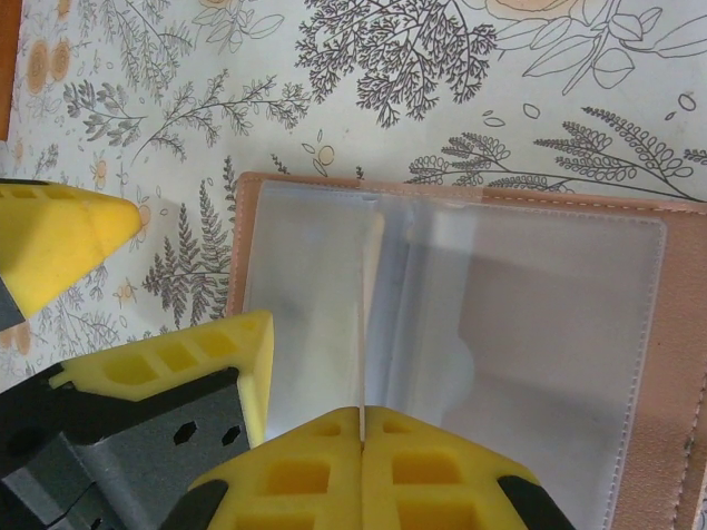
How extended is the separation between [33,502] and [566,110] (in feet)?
0.485

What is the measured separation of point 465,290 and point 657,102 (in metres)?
0.066

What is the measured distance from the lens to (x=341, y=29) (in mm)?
157

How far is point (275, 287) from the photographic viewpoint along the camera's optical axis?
0.562 feet

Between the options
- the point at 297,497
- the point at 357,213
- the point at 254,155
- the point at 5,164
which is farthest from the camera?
the point at 5,164

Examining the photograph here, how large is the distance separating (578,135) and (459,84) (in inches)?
1.53

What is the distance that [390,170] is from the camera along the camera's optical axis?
5.67 inches

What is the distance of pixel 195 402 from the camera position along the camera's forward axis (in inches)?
3.85

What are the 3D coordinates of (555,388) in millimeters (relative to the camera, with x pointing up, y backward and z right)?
(-32, -113, 53)

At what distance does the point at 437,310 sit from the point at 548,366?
0.035m

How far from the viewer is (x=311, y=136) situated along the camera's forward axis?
0.164 meters

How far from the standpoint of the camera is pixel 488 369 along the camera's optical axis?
12.4 centimetres

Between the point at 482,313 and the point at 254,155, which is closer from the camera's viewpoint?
the point at 482,313

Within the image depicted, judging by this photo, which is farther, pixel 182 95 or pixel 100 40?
pixel 100 40

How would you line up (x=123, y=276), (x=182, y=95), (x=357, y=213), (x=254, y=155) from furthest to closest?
(x=123, y=276)
(x=182, y=95)
(x=254, y=155)
(x=357, y=213)

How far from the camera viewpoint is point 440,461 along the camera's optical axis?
7.1cm

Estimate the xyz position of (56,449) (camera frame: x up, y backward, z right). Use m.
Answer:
(-0.035, -0.082, -0.057)

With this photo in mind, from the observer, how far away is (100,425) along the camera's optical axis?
0.279ft

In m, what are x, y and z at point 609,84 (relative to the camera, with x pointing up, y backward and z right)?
(0.045, -0.107, 0.064)

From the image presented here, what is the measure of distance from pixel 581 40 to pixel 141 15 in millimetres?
230

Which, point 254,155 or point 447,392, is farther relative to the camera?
point 254,155

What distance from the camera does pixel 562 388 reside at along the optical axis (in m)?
0.112
